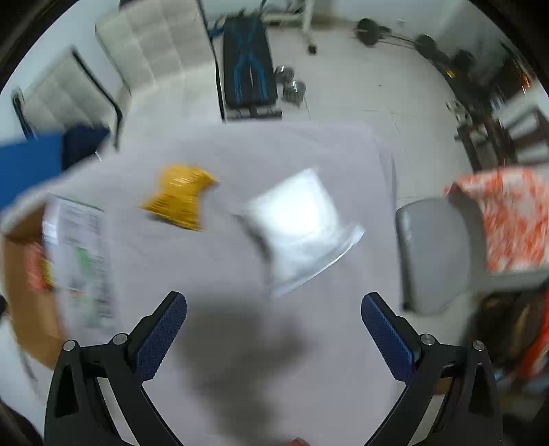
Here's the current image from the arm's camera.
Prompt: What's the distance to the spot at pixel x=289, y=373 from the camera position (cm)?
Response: Looks like 23.5 centimetres.

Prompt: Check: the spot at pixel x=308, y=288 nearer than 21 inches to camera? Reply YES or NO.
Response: YES

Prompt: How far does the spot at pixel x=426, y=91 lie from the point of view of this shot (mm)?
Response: I'd say 1098 millimetres.

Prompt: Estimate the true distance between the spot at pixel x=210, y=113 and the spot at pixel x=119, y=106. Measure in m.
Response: I get 0.462 metres.

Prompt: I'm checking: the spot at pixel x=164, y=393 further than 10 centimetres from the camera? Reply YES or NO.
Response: YES

